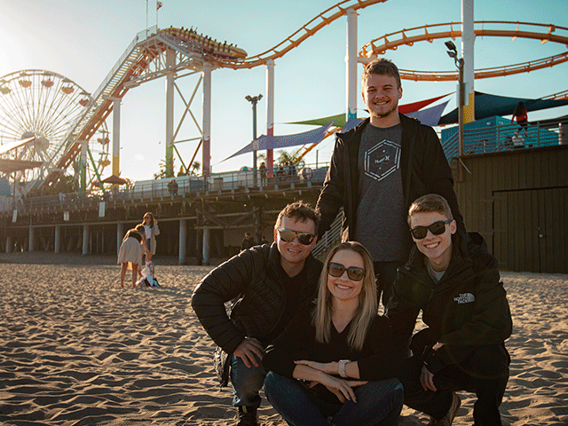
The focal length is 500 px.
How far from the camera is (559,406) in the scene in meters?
3.14

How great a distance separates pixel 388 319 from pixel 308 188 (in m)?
18.7

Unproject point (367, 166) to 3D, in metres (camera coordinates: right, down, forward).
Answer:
(0.51, -0.28, 3.05)

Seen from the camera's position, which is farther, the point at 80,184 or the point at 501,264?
the point at 80,184

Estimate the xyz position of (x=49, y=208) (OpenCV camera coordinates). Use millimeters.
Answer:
(-16117, -298, 35127)

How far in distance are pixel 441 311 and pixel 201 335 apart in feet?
12.2

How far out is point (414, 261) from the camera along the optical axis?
2739 millimetres

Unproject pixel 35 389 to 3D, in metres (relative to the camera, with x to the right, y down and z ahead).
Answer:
(-1.76, 1.25, 3.59)

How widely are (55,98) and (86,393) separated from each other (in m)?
52.9

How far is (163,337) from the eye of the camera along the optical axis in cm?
566

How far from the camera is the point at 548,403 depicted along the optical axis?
10.6 feet

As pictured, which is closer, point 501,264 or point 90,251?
point 501,264

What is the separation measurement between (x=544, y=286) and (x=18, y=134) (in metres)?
52.6

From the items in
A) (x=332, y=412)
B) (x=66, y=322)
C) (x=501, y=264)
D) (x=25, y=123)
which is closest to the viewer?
(x=332, y=412)

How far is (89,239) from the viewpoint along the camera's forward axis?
3539cm

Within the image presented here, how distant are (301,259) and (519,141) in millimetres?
14868

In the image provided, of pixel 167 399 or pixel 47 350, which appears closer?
pixel 167 399

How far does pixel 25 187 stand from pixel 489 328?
4812 cm

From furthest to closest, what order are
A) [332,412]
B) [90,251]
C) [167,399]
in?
[90,251] > [167,399] > [332,412]

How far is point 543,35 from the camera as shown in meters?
21.3

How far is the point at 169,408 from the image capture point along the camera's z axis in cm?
325

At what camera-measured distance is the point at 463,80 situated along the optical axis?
62.6 feet

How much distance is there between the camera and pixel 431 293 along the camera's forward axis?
8.77 ft
